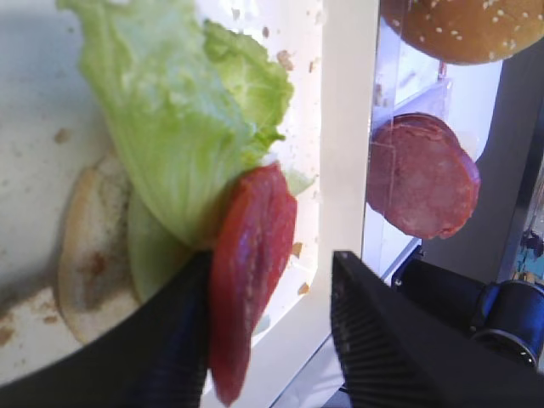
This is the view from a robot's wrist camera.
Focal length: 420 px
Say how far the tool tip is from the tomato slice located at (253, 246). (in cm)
1.5 cm
